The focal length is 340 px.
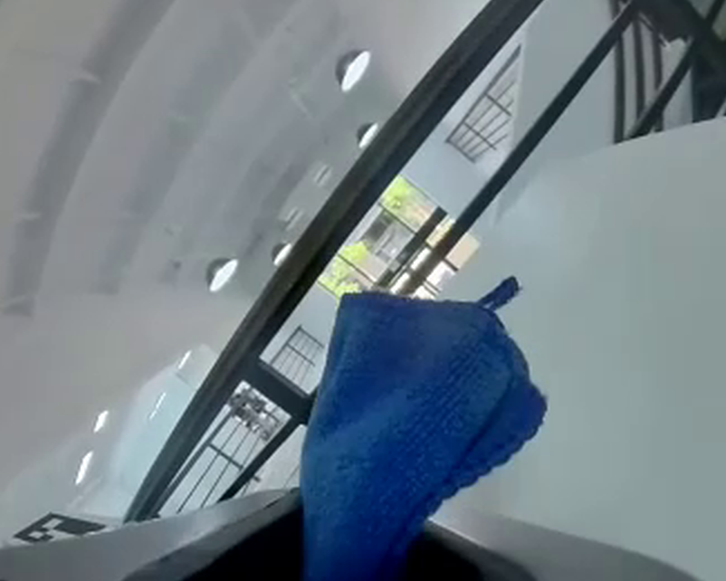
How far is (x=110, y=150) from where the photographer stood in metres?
3.091

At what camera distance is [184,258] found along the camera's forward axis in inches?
214.30

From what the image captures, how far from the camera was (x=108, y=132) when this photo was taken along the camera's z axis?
2.940 m

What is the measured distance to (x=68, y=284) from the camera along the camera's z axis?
3.500 m

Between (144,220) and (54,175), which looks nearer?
(54,175)

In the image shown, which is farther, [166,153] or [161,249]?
[161,249]

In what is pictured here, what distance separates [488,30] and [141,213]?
4777 millimetres

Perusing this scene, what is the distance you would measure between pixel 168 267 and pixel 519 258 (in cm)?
594.8

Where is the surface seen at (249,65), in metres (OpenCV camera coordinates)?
(-1.473, -3.077, 4.067)

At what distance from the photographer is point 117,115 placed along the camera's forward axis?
2.906 m

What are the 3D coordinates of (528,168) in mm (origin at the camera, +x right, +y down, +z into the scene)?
(1045, -783, 2026)

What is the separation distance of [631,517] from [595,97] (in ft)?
8.957

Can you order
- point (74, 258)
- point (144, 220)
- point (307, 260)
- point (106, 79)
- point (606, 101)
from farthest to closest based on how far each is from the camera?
point (144, 220) → point (74, 258) → point (106, 79) → point (606, 101) → point (307, 260)

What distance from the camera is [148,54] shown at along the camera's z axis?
9.073 feet

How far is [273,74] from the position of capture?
4564 mm

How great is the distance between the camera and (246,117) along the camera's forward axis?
15.448ft

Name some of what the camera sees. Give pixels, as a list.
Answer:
- cloth [403, 434]

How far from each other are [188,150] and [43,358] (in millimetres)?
3297
